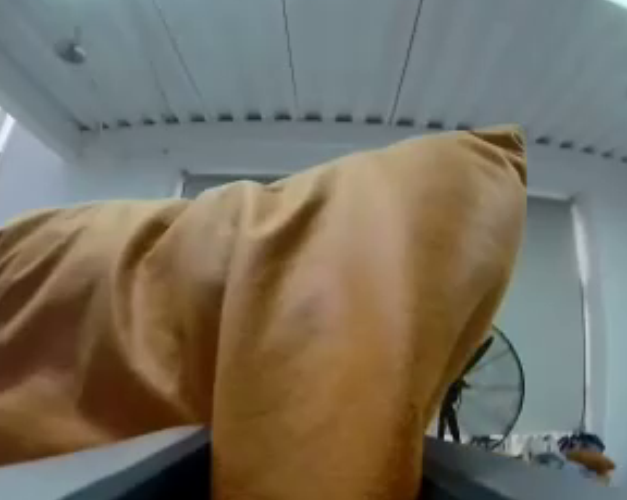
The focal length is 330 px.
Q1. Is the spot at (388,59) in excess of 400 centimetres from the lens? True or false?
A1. False

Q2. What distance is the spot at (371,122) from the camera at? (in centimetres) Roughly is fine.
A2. 257 centimetres

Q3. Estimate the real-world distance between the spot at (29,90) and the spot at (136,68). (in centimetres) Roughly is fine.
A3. 103 centimetres

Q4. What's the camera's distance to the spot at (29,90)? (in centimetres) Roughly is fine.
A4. 198 centimetres

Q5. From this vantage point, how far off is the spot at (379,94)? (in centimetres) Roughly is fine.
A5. 225 centimetres

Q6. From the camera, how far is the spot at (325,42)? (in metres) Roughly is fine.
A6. 1.83 metres

